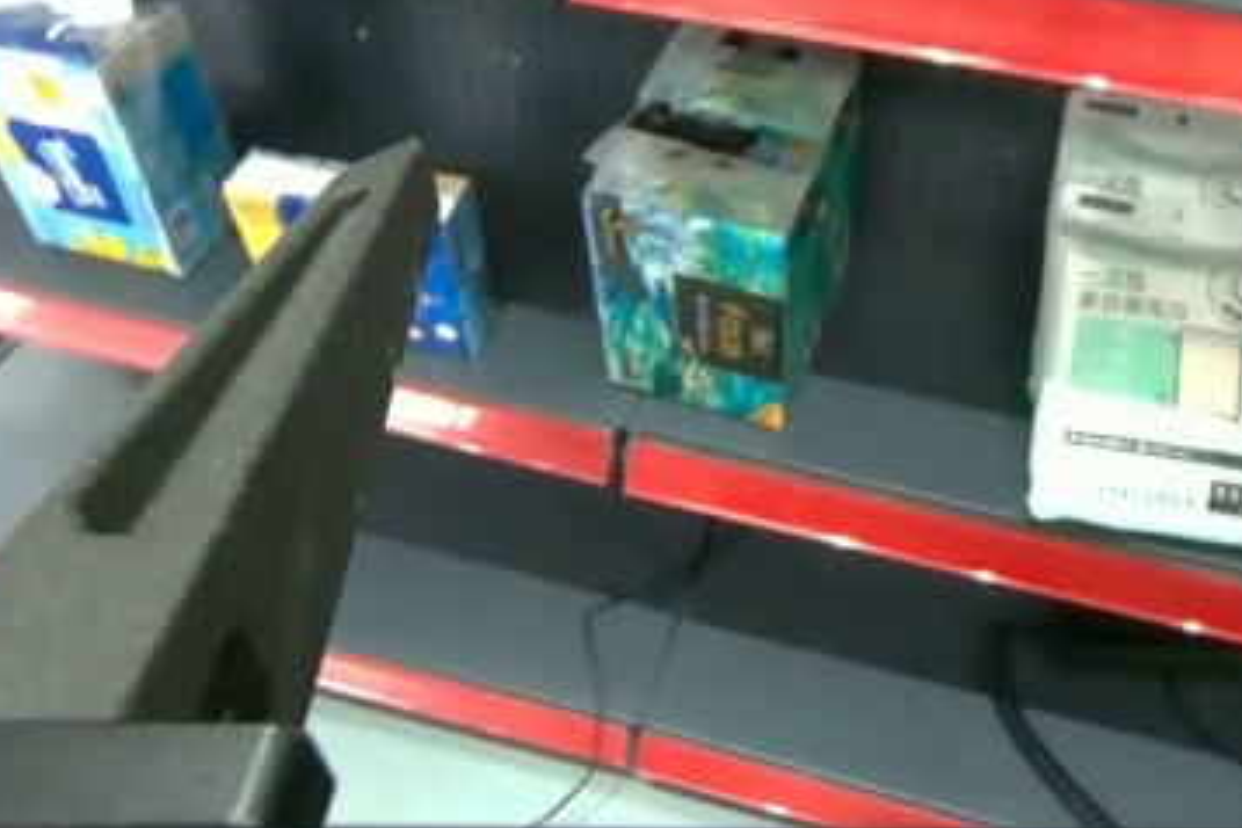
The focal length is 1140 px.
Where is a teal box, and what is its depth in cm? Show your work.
Position in the image: (85, 95)
Endpoints: (50, 11), (146, 265)
Size in the image = √((146 - 50)² + (265 - 11)²) = 272 px
Physical size ≈ 18.7 cm
Distance = focal length × physical size / size in the image = 1140 × 18.7 / 272 = 78.4 cm
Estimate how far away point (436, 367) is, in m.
0.804
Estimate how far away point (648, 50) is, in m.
0.887
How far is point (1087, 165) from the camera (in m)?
0.821
